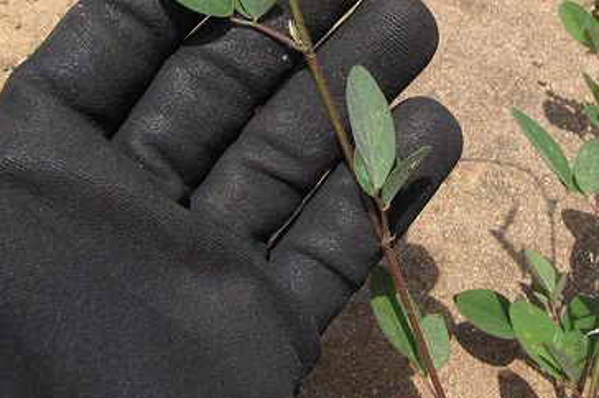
<question>How wide is the small green leaflet at pixel (371, 125) from the gripper's point of view? Measure in centimeters. Answer in a sentence.</question>
<answer>I'd put it at 0.9 cm.</answer>
<question>Report the longest visible dimension of the small green leaflet at pixel (371, 125). Measure in centimeters. Tell me briefly.</question>
<answer>Looks like 2.7 cm.</answer>
